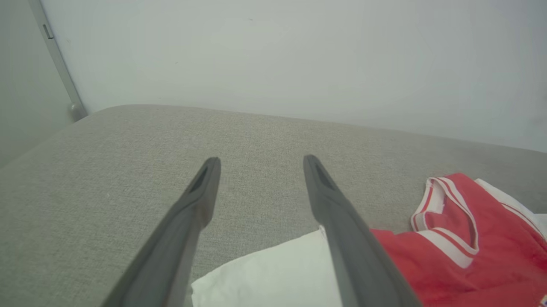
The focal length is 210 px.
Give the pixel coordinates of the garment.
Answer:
(470, 260)

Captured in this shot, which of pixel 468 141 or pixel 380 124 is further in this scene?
pixel 380 124

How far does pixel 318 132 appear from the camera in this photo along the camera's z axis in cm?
38.0

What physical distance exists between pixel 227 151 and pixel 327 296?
21.2 centimetres

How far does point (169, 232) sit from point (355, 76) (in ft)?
1.91

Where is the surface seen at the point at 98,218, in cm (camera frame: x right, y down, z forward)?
(-17.3, 7.3, 20.2)

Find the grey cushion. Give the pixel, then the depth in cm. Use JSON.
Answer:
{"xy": [107, 170], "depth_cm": 25.7}

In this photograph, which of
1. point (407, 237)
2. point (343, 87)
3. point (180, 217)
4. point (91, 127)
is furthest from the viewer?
point (343, 87)

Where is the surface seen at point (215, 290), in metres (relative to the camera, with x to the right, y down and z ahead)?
(-0.045, 0.115, 0.163)

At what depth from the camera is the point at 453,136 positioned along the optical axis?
0.62 metres

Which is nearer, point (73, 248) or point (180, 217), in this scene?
point (180, 217)

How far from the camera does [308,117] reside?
618mm

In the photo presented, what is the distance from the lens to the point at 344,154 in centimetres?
32.5

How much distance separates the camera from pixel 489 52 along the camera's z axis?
0.49m

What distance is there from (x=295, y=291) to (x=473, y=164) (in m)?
0.37

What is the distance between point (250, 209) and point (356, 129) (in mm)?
282

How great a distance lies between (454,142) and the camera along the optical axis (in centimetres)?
40.8

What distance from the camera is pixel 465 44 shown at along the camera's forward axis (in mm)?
483

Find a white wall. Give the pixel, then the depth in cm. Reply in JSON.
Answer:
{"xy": [274, 56], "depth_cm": 53.5}

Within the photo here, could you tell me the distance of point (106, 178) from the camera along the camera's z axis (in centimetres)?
24.6
